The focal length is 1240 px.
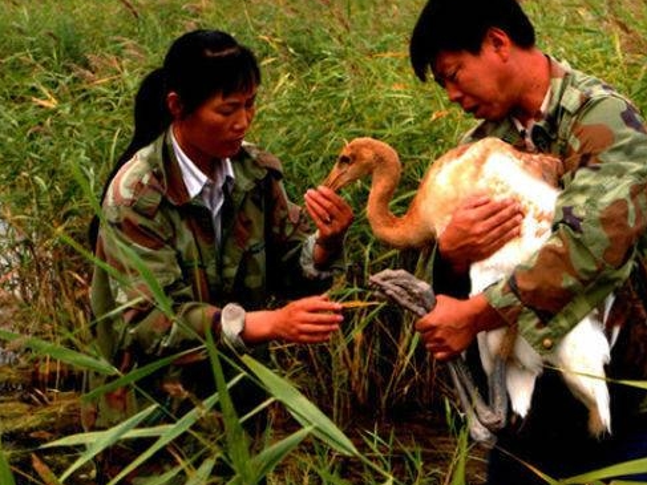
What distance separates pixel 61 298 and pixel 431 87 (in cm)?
189

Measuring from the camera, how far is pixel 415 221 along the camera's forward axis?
2.96m

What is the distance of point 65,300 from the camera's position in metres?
5.41

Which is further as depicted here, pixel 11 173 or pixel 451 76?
pixel 11 173

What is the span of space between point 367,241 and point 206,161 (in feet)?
5.99

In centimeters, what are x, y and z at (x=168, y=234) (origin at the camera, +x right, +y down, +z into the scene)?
(-38, -2, 299)

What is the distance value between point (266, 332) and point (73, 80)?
18.6 feet

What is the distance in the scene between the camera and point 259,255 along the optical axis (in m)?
3.19

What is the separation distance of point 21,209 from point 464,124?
211cm

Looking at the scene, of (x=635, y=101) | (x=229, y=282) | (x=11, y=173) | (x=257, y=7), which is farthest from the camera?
(x=257, y=7)

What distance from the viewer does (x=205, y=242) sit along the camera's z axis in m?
3.08

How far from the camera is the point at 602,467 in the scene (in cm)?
278

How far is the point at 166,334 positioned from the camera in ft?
9.37

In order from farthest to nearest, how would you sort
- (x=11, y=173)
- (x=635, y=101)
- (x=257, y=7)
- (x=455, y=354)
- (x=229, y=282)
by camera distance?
(x=257, y=7) > (x=11, y=173) > (x=635, y=101) > (x=229, y=282) > (x=455, y=354)

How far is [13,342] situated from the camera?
2.06 m

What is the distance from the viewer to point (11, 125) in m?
5.83

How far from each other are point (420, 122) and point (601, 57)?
0.88 m

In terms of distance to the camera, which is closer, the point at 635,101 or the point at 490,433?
the point at 490,433

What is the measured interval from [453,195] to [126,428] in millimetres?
997

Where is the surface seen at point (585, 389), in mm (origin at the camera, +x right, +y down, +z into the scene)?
(542, 306, 2587)

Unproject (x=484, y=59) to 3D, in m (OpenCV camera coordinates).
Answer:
(0.34, -0.39, 2.63)

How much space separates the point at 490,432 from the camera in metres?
2.70

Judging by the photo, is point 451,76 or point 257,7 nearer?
point 451,76
